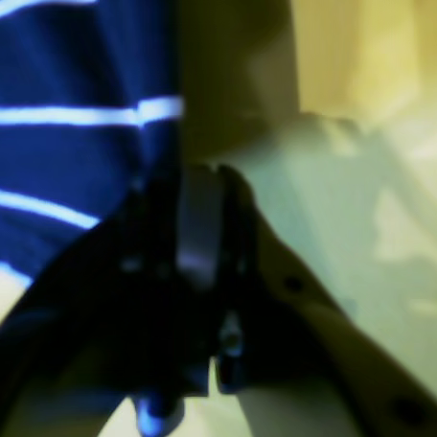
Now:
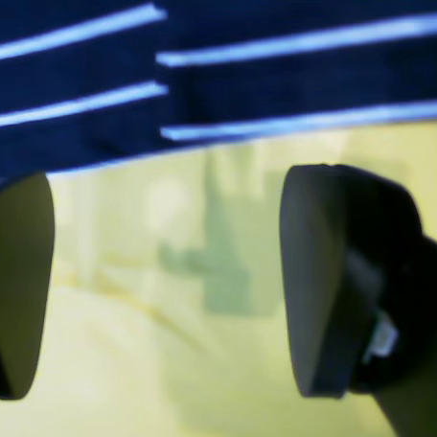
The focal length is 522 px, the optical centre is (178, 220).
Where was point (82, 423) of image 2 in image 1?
out of view
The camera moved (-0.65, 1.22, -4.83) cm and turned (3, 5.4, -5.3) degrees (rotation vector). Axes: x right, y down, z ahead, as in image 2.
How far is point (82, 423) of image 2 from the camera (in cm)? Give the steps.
In image 1: out of view, so can't triangulate
Estimated depth ≈ 27.9 cm
